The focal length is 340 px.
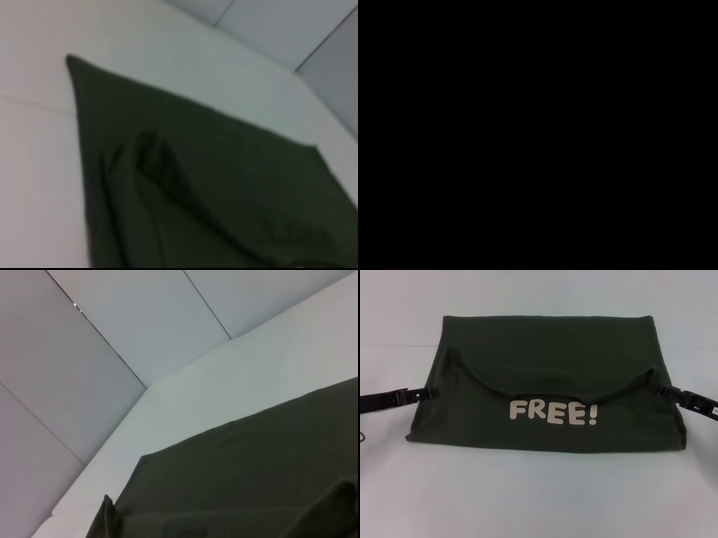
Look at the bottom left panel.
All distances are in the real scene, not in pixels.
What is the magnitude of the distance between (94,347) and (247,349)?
0.568m

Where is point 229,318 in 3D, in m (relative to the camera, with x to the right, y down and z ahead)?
(0.137, -0.252, 0.994)

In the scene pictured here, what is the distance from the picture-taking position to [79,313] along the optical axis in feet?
3.875

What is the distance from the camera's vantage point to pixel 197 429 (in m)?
0.672

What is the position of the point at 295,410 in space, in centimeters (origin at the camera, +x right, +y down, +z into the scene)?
(16.2, 0.8, 48.8)

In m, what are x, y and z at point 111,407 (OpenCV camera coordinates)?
(-0.243, 0.009, 1.163)

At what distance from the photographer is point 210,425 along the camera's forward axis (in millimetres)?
648

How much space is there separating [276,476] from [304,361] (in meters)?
0.273

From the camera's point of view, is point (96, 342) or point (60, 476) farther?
point (96, 342)

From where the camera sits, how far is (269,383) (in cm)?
61.9

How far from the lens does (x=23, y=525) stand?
84.3 centimetres

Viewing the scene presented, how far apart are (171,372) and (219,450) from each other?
2.332 ft

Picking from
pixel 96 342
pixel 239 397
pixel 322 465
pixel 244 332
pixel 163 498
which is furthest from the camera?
pixel 96 342

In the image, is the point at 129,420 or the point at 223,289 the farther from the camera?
the point at 129,420

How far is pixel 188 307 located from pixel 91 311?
36.3 cm

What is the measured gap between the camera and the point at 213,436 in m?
0.594

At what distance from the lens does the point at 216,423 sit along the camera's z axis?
0.633m

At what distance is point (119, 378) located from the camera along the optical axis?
4.034 feet

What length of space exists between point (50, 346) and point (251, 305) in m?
0.619

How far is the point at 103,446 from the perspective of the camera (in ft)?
3.479

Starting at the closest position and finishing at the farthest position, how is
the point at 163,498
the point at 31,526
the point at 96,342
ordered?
the point at 163,498, the point at 31,526, the point at 96,342

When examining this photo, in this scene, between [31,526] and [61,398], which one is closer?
[31,526]

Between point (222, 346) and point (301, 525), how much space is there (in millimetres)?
829
